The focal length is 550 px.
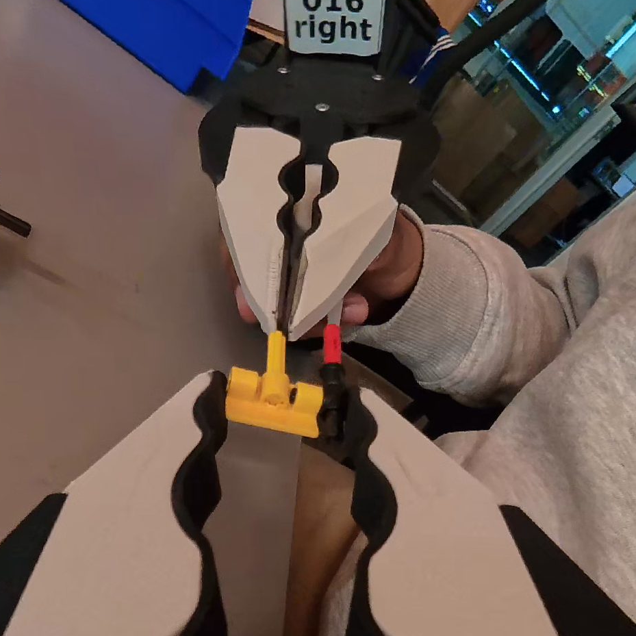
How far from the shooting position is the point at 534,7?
1975 millimetres

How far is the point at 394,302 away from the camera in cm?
32.5

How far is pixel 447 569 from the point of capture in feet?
0.245

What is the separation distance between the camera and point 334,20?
25.8cm

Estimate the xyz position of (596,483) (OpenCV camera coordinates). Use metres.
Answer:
(0.107, 0.066, 0.207)

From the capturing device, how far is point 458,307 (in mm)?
341

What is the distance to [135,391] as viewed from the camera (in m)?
0.219

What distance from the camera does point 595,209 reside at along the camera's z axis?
167.35 inches

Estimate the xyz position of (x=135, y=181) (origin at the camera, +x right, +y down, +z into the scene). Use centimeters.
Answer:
(-10.4, -6.9, 33.1)

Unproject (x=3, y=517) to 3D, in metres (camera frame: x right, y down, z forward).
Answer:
(-0.093, 0.060, 0.150)

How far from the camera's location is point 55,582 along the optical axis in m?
0.070

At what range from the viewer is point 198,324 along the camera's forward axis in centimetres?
27.6
